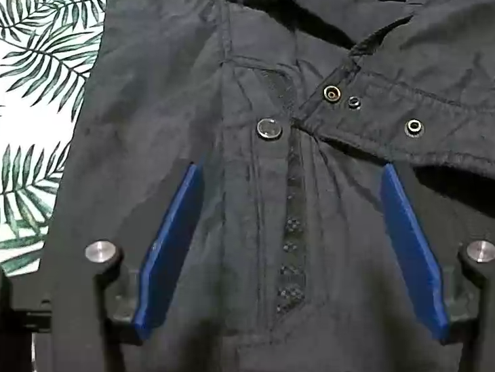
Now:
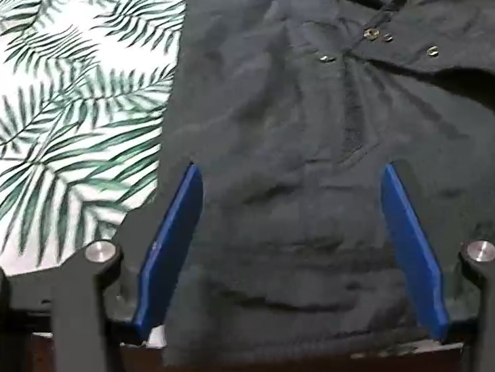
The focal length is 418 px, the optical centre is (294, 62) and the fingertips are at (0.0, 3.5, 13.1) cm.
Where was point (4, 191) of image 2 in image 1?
out of view
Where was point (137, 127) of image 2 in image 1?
[21, 253]
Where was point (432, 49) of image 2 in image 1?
[413, 124]
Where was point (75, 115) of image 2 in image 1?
out of view
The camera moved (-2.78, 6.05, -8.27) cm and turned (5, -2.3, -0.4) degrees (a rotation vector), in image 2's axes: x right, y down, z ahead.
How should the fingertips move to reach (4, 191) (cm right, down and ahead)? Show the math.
In image 1: out of view, so can't triangulate
Depth by eye ≈ 18.8 cm
Right of the camera ≈ -16.6 cm
Down from the camera ≈ 7.3 cm
Offset = (right, down, depth) - fingertips = (-16.6, 7.3, 18.8) - (0.0, 3.5, 13.1) = (-16.6, 3.8, 5.7) cm
Would closing now pinch that exact spot? no
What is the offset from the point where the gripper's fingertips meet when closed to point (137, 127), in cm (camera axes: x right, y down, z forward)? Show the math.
In image 1: (21, 253)
Lens distortion: too large to triangulate
Depth by eye ≈ 22.6 cm
Right of the camera ≈ -9.0 cm
Down from the camera ≈ 3.7 cm
Offset = (right, down, depth) - fingertips = (-9.0, 3.7, 22.6) - (0.0, 3.5, 13.1) = (-9.0, 0.2, 9.5) cm
Would closing now pinch that exact spot? no
